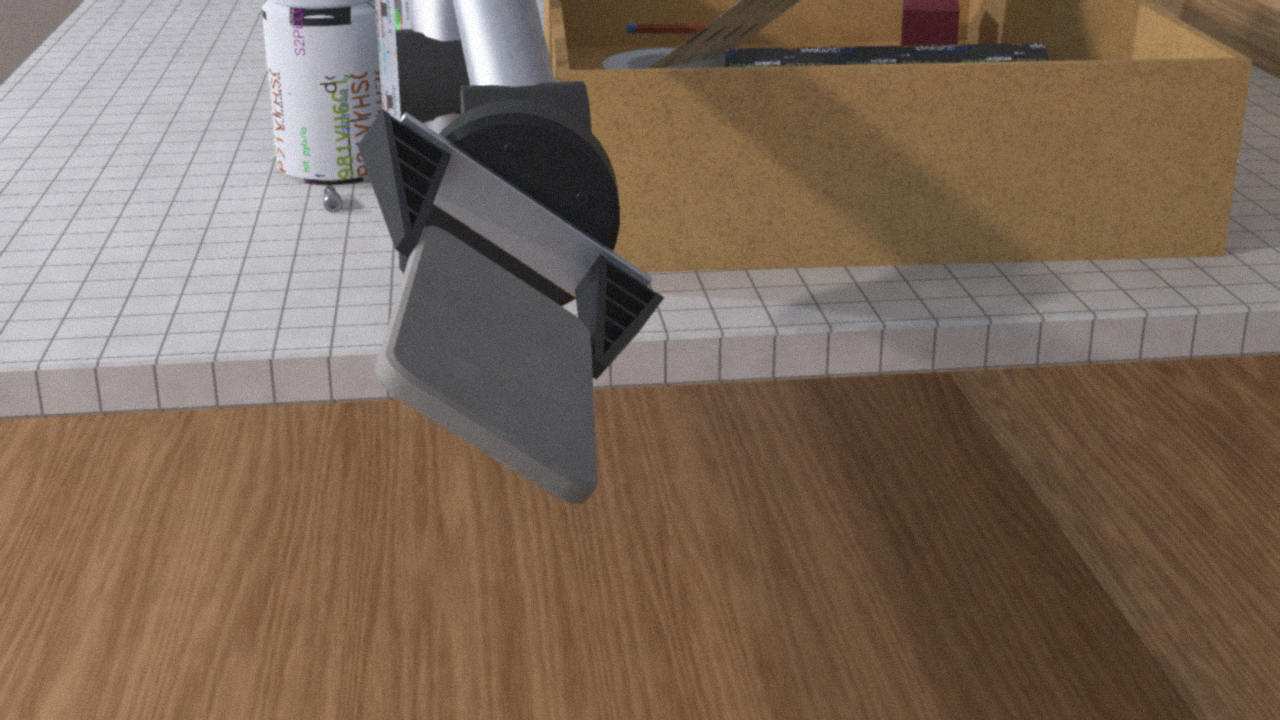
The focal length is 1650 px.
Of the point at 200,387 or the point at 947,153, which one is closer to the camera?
the point at 200,387

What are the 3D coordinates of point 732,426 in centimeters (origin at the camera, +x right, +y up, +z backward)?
(12.6, -9.1, -225.0)

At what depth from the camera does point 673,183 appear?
0.954m

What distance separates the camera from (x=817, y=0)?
1.514 metres

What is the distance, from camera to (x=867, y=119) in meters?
0.947

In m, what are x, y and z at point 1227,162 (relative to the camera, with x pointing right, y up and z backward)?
(0.347, 0.117, -0.973)

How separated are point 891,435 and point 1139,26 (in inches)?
45.89

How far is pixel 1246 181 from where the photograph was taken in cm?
113.7

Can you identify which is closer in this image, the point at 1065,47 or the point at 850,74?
the point at 850,74

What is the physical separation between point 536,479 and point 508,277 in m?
0.135

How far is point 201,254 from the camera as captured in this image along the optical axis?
1.006 metres

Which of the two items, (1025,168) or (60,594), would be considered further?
(60,594)

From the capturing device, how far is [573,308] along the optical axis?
3.023 feet

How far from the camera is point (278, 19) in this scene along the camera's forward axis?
1.093 m

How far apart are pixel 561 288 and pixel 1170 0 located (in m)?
1.149

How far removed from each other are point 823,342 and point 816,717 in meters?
0.828

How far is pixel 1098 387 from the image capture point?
1846mm

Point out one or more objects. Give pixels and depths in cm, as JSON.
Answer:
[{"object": "cube", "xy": [930, 22], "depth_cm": 143.0}, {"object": "phone", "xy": [494, 365], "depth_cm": 47.7}]
